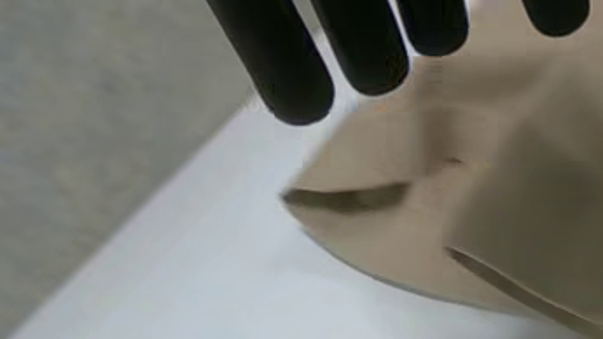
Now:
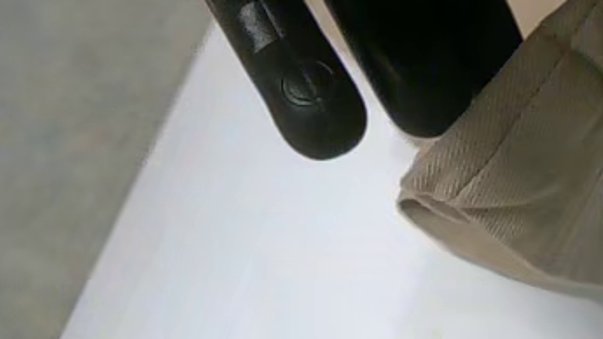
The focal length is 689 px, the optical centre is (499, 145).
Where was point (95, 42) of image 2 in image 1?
[128, 77]
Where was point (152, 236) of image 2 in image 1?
[97, 307]
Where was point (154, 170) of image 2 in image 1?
[135, 230]
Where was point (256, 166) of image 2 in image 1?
[230, 267]
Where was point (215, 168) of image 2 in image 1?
[191, 252]
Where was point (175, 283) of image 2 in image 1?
out of view
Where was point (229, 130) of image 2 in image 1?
[223, 213]
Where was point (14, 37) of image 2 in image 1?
[47, 48]
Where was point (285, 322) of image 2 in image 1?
out of view
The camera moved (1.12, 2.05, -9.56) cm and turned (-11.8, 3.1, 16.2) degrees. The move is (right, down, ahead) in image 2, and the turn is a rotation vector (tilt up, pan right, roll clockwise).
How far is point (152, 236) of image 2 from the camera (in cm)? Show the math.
Same point in image 1: (97, 307)
Lens distortion: small
With the camera's turn undone = (97, 307) rotated by (11.8, -3.1, -16.2) degrees = (106, 275)
Disparity in x = 106 - 152 = -46 px
Pixels from centre = 106 - 499 = -393 px
Depth = (focal length * move right - pixels from centre * move ahead) / disparity = (689 * 1.12 - (-393) * (-9.56)) / (-46) = (771.68 - 3757.08) / (-46) = -2985.4 / (-46) = 64.9 cm
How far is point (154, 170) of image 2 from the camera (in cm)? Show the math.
Same point in image 1: (135, 230)
Lens distortion: small
With the camera's turn undone = (135, 230) rotated by (11.8, -3.1, -16.2) degrees = (113, 194)
Disparity in x = 113 - 154 = -41 px
Pixels from centre = 113 - 499 = -386 px
Depth = (focal length * move right - pixels from centre * move ahead) / disparity = (689 * 1.12 - (-386) * (-9.56)) / (-41) = (771.68 - 3690.16) / (-41) = -2918.48 / (-41) = 71.2 cm
